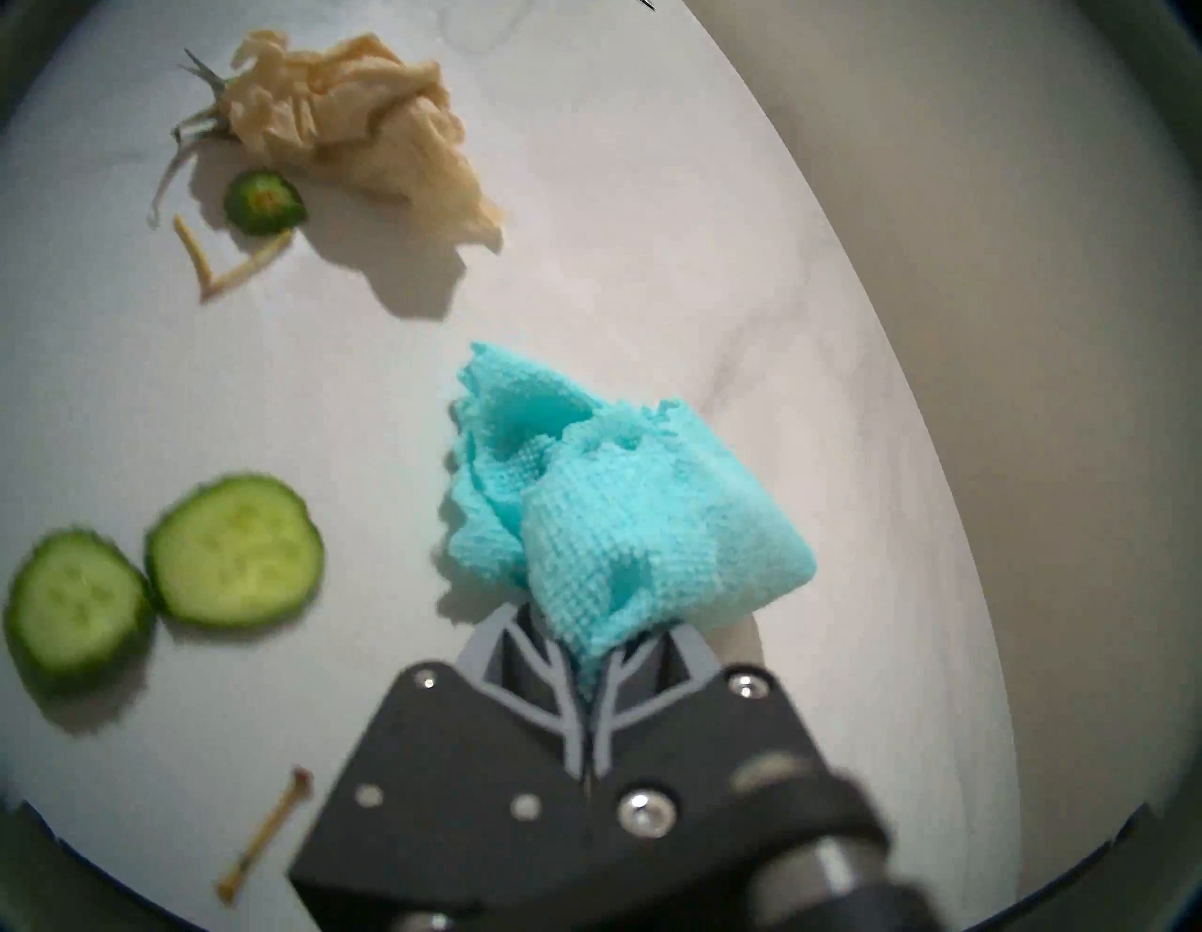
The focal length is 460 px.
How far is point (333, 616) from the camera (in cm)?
8.5
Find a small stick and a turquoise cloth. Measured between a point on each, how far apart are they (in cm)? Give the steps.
Small stick: at (298, 791), depth ≈ 6.9 cm
Turquoise cloth: at (620, 512), depth ≈ 8.9 cm
Difference across the image ≈ 7.6 cm
Depth difference = 8.9 - 6.9 = 2.0 cm
Straight-line distance = √(difference across the image² + depth difference²) = √(7.6² + 2.0²) = 7.9 cm
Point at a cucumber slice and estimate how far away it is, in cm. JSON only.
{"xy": [235, 555], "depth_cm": 7.5}
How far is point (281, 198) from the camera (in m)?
0.100
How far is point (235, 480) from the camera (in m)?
0.080
